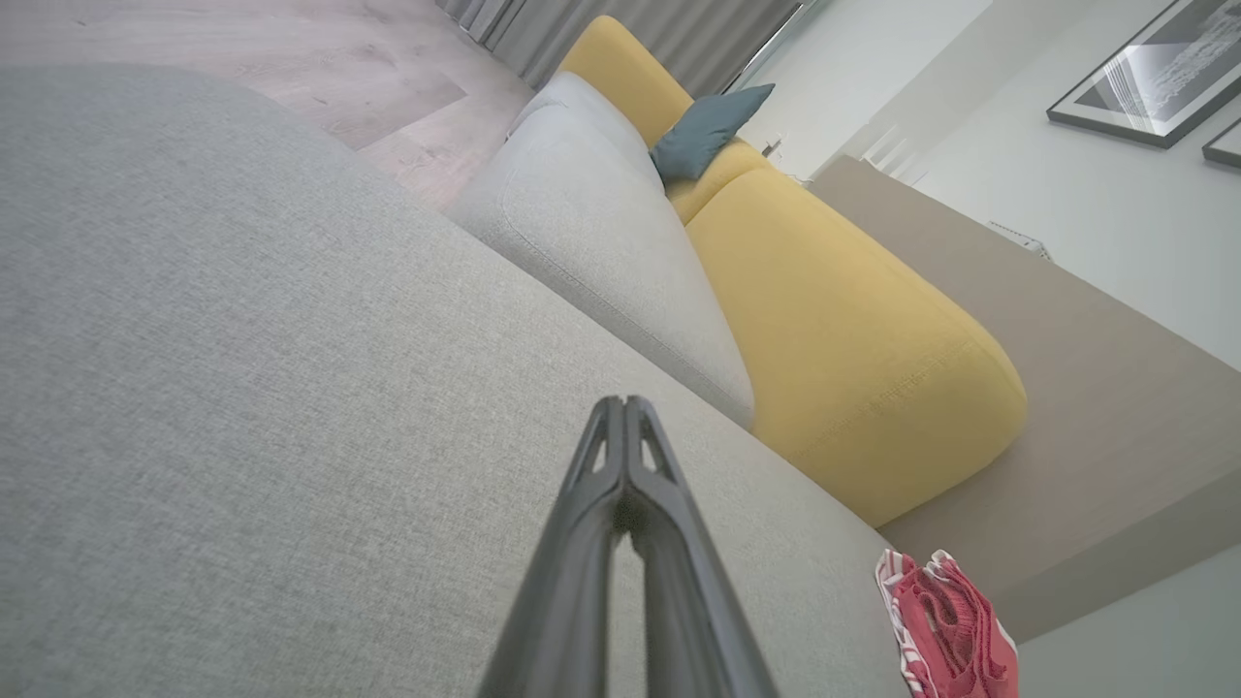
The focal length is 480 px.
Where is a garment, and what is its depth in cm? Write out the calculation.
Location: (944, 630)
Opposite edges: (898, 638), (994, 612)
Apparent size = sqrt((994 - 898)^2 + (638 - 612)^2) = 99 px
Physical size: about 8.7 cm
Depth = focal length * physical size / apparent size = 480 * 8.7 / 99 = 42.2 cm
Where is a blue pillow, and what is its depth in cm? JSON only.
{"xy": [708, 132], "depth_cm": 177.0}
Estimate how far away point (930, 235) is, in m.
1.230
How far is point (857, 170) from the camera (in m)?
1.650
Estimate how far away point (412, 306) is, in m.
0.285
